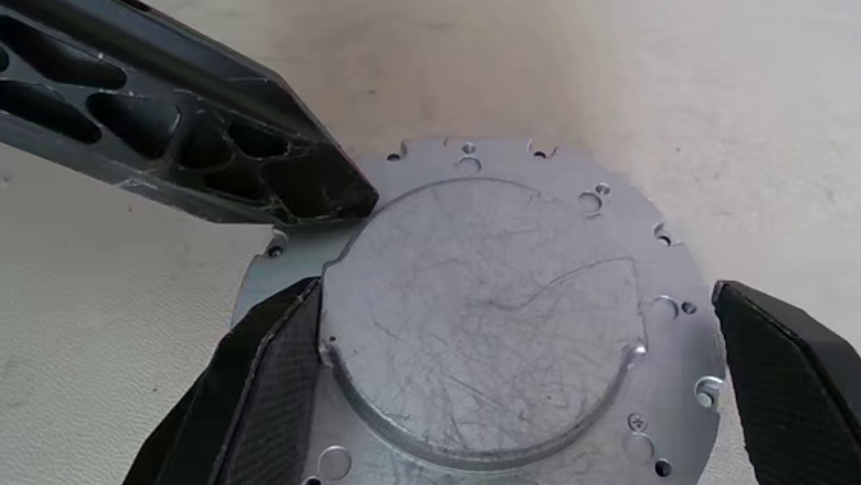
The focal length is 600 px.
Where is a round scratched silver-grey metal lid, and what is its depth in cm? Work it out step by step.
Pixel: (517, 418)
Endpoints: (320, 342), (716, 391)
Size in pixels = √((716 − 320)² + (391 − 342)²) = 399 px
True size ≈ 6.4 cm
Depth = focal length × true size ÷ size in pixels = 600 × 6.4 ÷ 399 = 9.6 cm
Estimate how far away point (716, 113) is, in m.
0.172
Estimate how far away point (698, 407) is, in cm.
9.3
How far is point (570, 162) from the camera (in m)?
0.120
